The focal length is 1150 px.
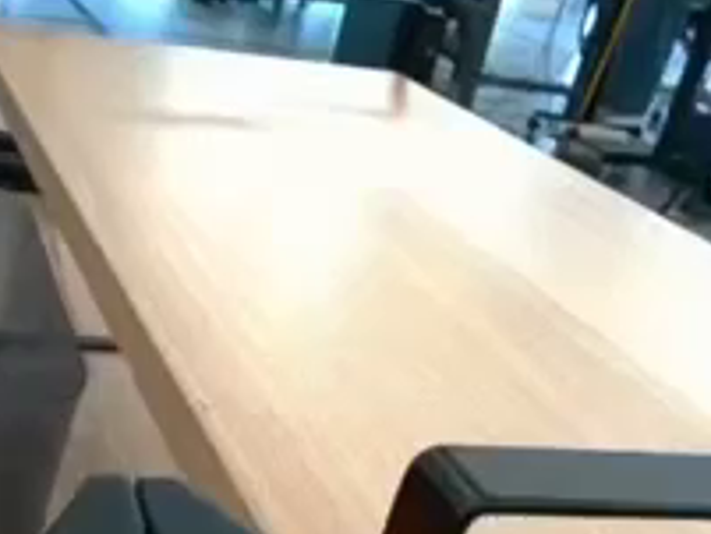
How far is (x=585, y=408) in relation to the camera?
0.750 ft

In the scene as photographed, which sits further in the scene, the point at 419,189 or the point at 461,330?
the point at 419,189

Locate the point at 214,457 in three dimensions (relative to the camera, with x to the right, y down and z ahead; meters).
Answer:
(-0.021, 0.028, 0.172)

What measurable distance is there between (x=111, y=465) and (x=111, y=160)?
17.7 cm

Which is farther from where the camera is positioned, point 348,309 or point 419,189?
point 419,189

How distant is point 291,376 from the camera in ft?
0.671

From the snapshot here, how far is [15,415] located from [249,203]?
89 millimetres

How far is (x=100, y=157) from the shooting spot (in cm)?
30.6

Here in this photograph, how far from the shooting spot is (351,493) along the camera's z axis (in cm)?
17.1

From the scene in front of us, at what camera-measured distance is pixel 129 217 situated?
0.872 ft

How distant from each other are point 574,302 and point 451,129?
176 millimetres

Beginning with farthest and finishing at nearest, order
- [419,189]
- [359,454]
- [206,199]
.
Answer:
[419,189] > [206,199] > [359,454]

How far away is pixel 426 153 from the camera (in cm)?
40.3

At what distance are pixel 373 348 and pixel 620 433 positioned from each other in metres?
0.045

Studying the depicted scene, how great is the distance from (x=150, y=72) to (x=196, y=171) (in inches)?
5.07

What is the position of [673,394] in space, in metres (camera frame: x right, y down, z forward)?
(0.059, 0.025, 0.246)

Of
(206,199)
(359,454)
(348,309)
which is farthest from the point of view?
(206,199)

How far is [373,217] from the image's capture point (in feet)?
1.038

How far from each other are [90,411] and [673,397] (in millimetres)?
289

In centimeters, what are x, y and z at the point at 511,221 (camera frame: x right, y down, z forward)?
(4.1, -1.3, 34.7)

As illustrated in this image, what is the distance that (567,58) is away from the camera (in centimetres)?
411.4

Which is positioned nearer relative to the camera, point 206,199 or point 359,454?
point 359,454

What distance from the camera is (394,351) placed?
0.751 feet
